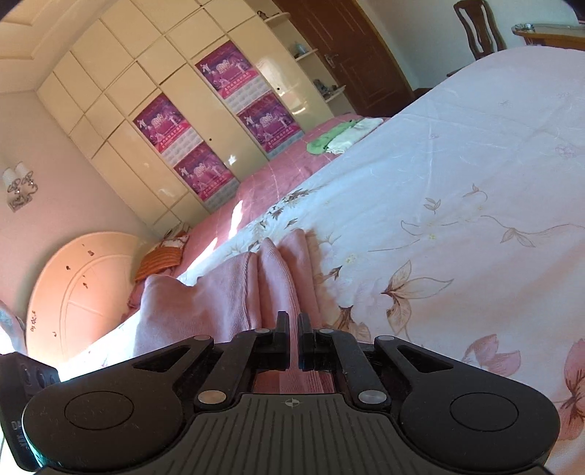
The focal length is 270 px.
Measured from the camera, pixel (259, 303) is 264 millimeters away.
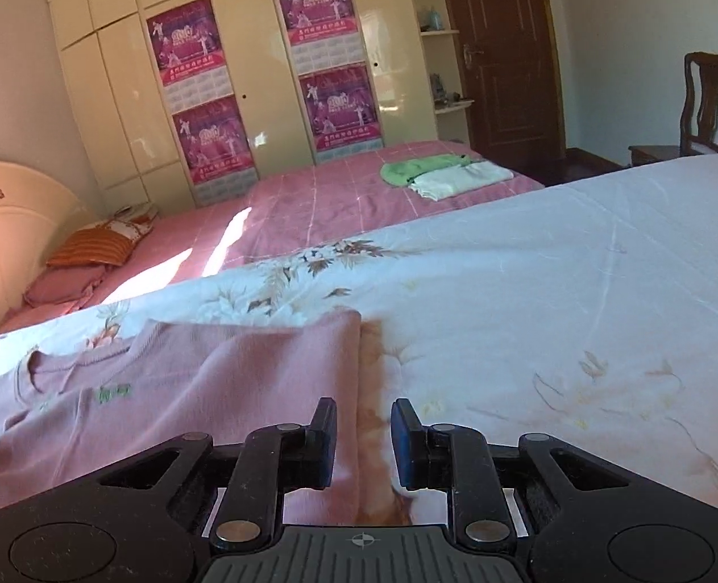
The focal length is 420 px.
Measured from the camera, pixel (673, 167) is 429 millimeters away.
